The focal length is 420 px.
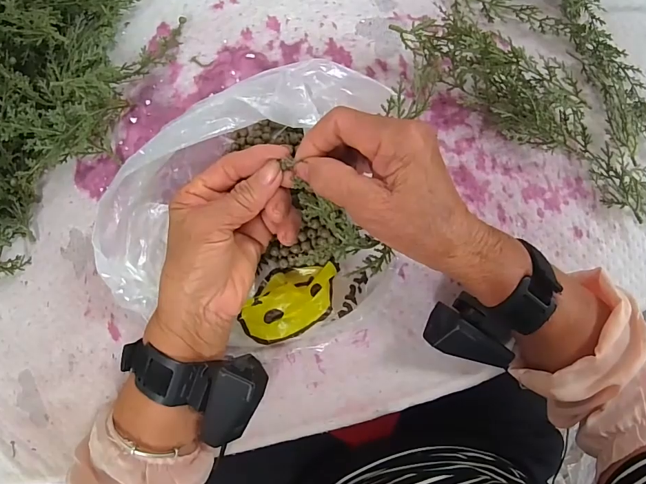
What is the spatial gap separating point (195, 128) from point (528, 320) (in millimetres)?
241

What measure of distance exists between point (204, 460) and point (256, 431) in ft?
0.162

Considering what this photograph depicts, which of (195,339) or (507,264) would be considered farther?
(195,339)

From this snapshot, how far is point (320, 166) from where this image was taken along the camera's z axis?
23.9 cm

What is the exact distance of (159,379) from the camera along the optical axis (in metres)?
0.249

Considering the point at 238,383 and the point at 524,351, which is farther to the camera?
the point at 524,351

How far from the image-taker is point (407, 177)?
216 millimetres

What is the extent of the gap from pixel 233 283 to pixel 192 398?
3.33 inches

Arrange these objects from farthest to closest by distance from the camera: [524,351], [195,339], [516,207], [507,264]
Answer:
[516,207] → [524,351] → [195,339] → [507,264]

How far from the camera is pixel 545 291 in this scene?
23.7cm

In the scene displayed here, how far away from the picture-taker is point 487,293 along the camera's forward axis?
0.786 feet

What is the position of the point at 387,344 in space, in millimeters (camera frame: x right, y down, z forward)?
(49, 77, 312)

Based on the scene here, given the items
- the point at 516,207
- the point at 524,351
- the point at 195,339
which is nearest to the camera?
the point at 195,339

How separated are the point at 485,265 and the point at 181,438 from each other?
0.233 metres

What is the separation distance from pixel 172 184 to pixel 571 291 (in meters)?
0.294

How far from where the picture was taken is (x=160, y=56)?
0.334 m

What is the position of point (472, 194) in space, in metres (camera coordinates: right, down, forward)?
(0.119, -0.040, 0.324)

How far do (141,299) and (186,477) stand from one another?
135mm

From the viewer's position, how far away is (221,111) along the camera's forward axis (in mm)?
250

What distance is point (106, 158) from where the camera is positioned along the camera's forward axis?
33.1cm

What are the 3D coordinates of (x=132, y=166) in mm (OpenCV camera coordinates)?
(-115, -49, 237)

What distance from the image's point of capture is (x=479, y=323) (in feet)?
0.870

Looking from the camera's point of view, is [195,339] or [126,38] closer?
[195,339]
